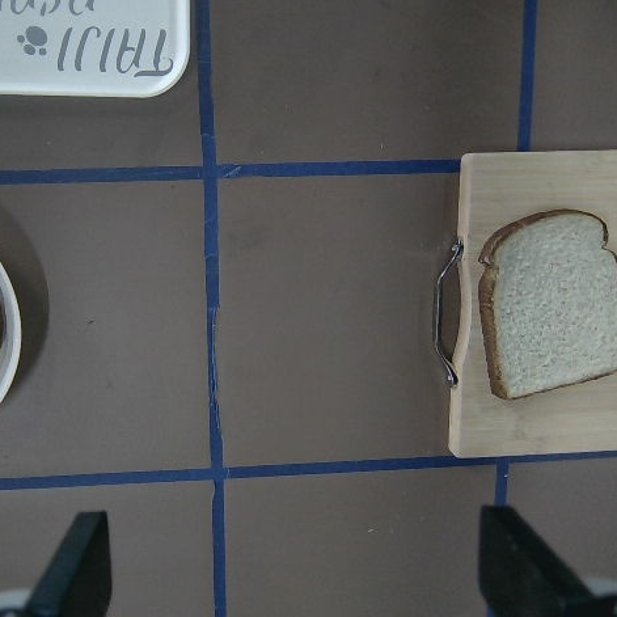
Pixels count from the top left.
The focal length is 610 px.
Along where the gripper points, the separation between its tips and the bread at [554, 303] is 30.1 cm.
To center on the bread at [554, 303], the arm must translate right.
The off-center distance of the cutting board at [608, 426] from the gripper centerline is 28.0 cm right.
To be level with the cutting board at [608, 426], the gripper must still advance 32.4 cm.
